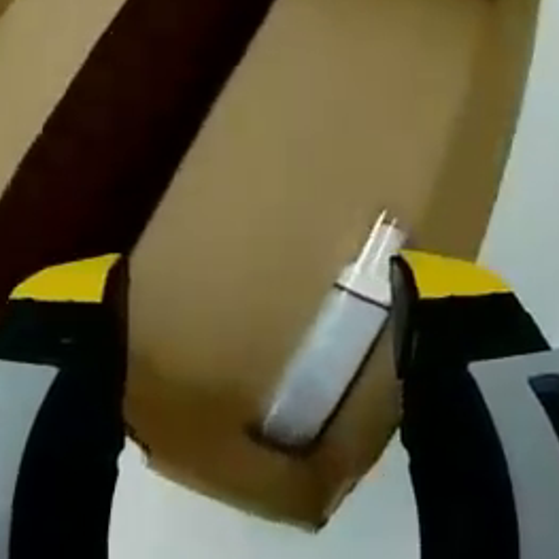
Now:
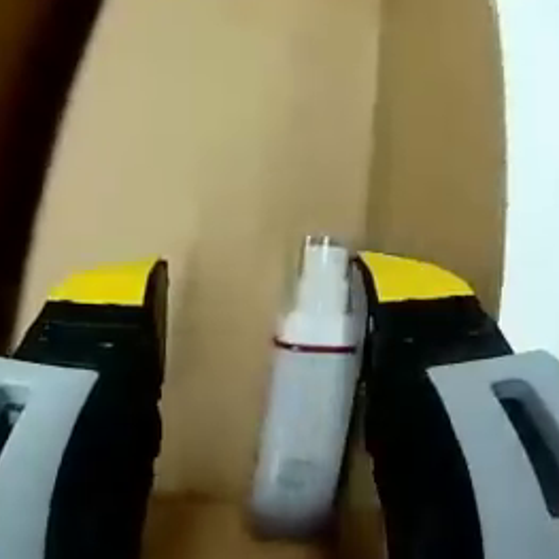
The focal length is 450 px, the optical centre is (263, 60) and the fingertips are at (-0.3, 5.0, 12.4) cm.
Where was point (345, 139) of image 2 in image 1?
[421, 158]
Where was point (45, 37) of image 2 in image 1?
[214, 39]
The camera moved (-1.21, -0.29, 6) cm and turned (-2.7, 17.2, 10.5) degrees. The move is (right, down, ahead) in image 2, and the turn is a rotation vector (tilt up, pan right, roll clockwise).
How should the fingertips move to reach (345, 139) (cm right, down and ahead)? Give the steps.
Same point in image 1: (421, 158)
Lens distortion: too large to triangulate
Estimated depth ≈ 18.1 cm
Right of the camera = (x - centre x) · depth / focal length = (345 - 263) · 18.1 / 450 = 3.3 cm
Down from the camera = (y - centre y) · depth / focal length = (139 - 60) · 18.1 / 450 = 3.2 cm
Offset = (right, down, depth) - fingertips = (3.3, 3.2, 18.1) - (-0.3, 5.0, 12.4) = (3.6, -1.8, 5.7) cm
Is that point where the fingertips would close? no
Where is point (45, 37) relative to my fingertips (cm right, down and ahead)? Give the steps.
Same point in image 1: (214, 39)
Lens distortion: too large to triangulate
Estimated depth ≈ 16.6 cm
Right of the camera ≈ -8.8 cm
Down from the camera ≈ -1.0 cm
Offset = (right, down, depth) - fingertips = (-8.8, -1.0, 16.6) - (-0.3, 5.0, 12.4) = (-8.5, -6.0, 4.2) cm
Is that point where the fingertips would close? no
